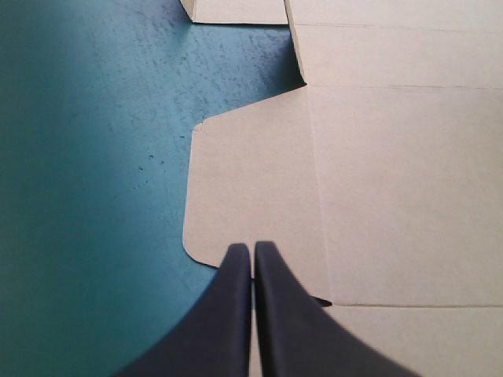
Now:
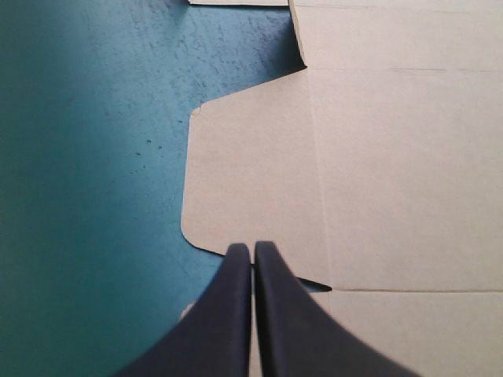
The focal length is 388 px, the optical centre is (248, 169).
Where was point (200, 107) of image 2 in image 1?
[202, 123]
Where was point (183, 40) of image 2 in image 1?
[186, 57]
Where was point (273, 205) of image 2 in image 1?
[274, 220]
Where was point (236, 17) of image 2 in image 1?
[237, 35]
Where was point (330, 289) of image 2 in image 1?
[330, 304]
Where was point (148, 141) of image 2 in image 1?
[151, 156]
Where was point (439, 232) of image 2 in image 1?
[438, 247]
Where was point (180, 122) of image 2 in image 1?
[182, 137]
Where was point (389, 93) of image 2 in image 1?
[387, 110]
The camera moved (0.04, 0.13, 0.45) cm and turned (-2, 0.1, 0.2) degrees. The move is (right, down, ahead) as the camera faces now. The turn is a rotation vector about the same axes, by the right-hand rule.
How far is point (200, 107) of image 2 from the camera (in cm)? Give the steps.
Match in image 1: (202, 123)
Lens distortion: small
Without the rotation = (202, 123) rotated by (2, -0.1, -0.2) degrees = (201, 109)
Shift in y = 109 - 107 = 2 px, too small to triangulate
Depth ~ 32.6 cm
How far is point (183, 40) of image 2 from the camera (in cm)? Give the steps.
Match in image 1: (186, 57)
Lens distortion: small
Without the rotation = (186, 57) rotated by (2, -0.1, -0.2) degrees = (184, 42)
Shift in y = 42 - 40 = 2 px, too small to triangulate
Depth ~ 36.8 cm
